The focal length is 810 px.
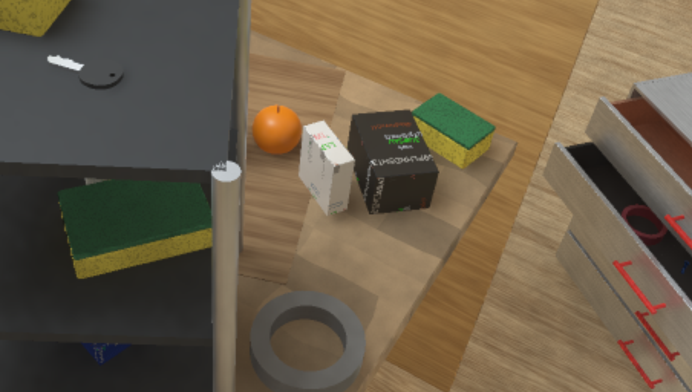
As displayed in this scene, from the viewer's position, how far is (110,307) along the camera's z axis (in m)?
0.600

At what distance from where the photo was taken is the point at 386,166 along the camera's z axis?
91.9 centimetres

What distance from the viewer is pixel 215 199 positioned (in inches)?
18.78

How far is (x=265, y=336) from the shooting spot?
2.589ft

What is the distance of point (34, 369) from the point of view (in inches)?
29.41

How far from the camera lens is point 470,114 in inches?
40.82

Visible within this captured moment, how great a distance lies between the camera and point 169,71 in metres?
0.527

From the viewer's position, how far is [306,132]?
3.010 ft

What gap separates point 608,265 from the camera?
1.947 metres
